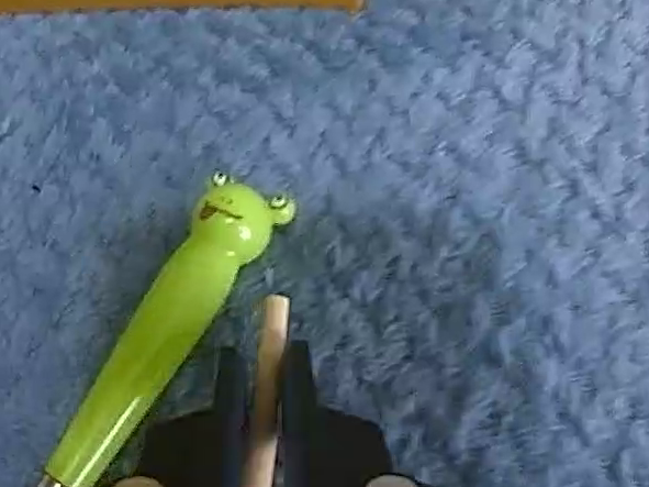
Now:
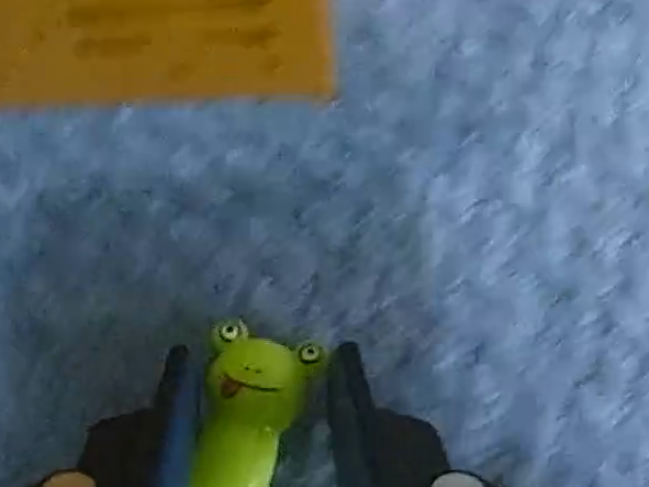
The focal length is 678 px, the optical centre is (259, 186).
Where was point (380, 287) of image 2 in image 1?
[376, 144]
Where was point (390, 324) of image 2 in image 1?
[379, 174]
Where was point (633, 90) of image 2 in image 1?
[621, 21]
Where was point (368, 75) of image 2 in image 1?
out of view
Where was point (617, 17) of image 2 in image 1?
out of view
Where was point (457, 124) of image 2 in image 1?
[460, 34]
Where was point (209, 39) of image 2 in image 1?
out of view
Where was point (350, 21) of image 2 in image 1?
out of view
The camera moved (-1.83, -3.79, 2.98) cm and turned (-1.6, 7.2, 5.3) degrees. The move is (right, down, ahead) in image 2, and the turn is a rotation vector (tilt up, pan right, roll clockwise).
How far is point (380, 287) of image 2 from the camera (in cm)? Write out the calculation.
In image 1: (376, 144)
Lens distortion: small
Corrected for the turn = (376, 144) rotated by (1.6, -7.2, -5.3) degrees = (285, 119)
Disparity in y = 119 − 287 = -168 px
Pixels from centre = 119 − 186 = -67 px
Depth = (focal length × move down − pixels from centre × move ahead) / disparity = (678 × (-3.79) − (-67) × 2.98) / (-168) = (-2569.62 − (-199.66)) / (-168) = -2369.96 / (-168) = 14.1 cm
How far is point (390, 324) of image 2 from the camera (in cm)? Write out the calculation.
In image 1: (379, 174)
Lens distortion: small
Corrected for the turn = (379, 174) rotated by (1.6, -7.2, -5.3) degrees = (290, 148)
Disparity in y = 148 − 324 = -176 px
Pixels from centre = 148 − 186 = -38 px
Depth = (focal length × move down − pixels from centre × move ahead) / disparity = (678 × (-3.79) − (-38) × 2.98) / (-176) = (-2569.62 − (-113.24)) / (-176) = -2456.38 / (-176) = 14.0 cm
